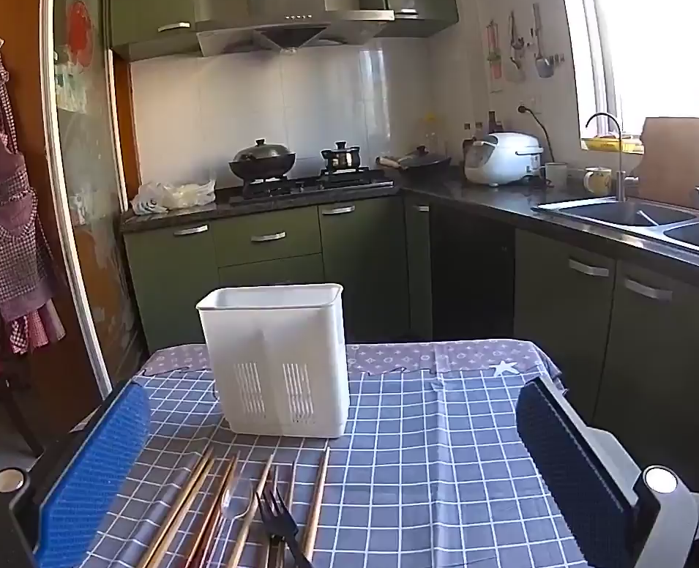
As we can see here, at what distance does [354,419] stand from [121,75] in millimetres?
2193

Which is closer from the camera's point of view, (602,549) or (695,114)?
(602,549)

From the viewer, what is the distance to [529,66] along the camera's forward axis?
1706mm

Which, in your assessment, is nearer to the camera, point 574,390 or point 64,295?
point 574,390

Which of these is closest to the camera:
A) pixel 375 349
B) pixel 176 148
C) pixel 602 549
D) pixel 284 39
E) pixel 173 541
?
pixel 602 549

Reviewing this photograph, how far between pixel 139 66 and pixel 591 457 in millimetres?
2594

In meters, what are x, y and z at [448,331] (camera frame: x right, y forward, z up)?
(0.401, 1.799, -0.196)

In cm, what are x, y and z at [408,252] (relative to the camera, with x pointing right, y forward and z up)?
(27.8, 210.2, 14.8)

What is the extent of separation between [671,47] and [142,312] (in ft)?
7.830

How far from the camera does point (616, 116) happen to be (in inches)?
56.32

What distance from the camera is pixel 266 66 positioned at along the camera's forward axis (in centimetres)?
222.5

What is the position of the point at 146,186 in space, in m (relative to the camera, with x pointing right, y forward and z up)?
(-0.976, 1.976, 0.464)

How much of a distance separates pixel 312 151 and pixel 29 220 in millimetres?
1593

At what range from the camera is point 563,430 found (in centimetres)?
8.7

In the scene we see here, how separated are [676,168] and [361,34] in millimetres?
1698

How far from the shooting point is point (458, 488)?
1.225ft

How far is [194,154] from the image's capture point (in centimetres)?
225.4

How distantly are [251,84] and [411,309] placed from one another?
57.48 inches

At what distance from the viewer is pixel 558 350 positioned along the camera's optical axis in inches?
42.58

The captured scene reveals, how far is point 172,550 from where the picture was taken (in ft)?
1.029

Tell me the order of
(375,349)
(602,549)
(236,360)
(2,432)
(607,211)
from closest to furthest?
(602,549) → (236,360) → (375,349) → (607,211) → (2,432)

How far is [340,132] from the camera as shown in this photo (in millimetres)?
2420
